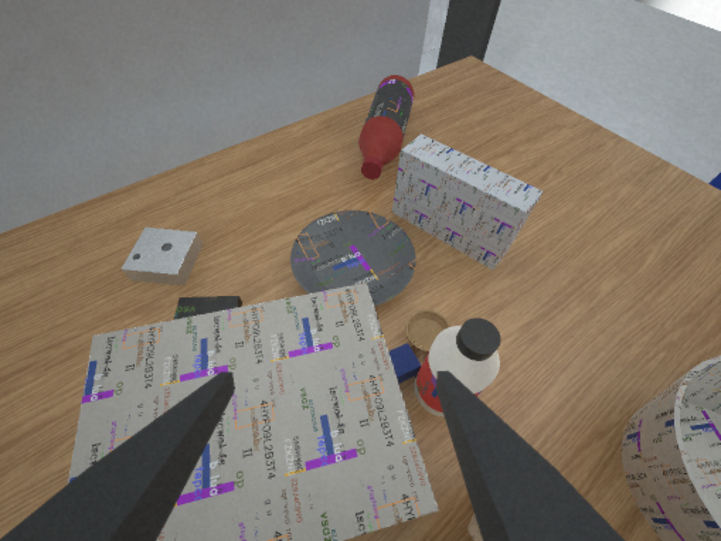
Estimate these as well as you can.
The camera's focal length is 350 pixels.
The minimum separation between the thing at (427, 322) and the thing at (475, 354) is 0.9cm.
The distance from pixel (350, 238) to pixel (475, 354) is 26.7cm.
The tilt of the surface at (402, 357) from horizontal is 0°.
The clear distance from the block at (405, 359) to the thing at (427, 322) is 1.0cm.
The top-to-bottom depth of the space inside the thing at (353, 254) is 1.2cm.
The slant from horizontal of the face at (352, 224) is 25°.
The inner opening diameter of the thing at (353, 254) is 15.2cm.
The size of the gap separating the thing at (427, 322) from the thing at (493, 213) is 10.6cm.
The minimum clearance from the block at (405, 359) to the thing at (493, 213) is 16.9cm.
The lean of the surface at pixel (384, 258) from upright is 90°.
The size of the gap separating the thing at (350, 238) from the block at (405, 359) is 6.0cm.
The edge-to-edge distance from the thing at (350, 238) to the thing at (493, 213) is 2.8cm.
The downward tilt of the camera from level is 54°.
